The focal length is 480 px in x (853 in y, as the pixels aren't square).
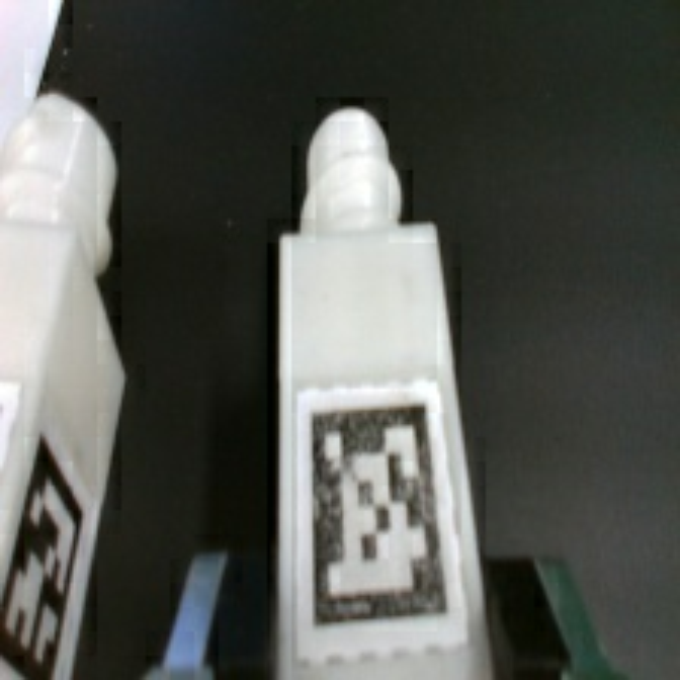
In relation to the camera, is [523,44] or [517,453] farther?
[523,44]

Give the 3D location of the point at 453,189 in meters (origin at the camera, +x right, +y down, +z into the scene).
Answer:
(0.032, -0.024, 0.140)

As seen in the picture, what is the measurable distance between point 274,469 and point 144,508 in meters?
0.03

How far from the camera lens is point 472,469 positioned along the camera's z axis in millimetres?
112

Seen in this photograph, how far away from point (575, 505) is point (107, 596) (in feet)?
0.34

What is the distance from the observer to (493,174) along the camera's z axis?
0.14m

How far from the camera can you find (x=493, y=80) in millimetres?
156

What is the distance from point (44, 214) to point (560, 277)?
0.12 metres

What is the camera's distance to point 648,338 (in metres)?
0.13

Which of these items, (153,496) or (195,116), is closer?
(153,496)

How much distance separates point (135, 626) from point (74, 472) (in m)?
0.02

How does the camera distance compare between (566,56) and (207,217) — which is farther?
(566,56)

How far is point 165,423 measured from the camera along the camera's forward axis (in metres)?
0.11

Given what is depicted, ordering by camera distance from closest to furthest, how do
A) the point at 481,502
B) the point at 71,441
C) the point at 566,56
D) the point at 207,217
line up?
the point at 71,441
the point at 481,502
the point at 207,217
the point at 566,56

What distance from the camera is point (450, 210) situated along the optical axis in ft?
0.45

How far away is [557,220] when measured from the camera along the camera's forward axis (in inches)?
5.47

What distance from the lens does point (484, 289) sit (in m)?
0.13

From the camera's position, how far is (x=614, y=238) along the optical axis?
13.8cm

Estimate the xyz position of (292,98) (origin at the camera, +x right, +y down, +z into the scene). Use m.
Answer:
(-0.016, -0.041, 0.147)

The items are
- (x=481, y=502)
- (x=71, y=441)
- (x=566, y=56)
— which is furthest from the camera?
(x=566, y=56)

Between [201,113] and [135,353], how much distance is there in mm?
49

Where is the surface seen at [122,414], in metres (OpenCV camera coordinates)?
(-0.050, 0.010, 0.109)

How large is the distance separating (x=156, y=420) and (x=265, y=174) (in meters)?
0.05
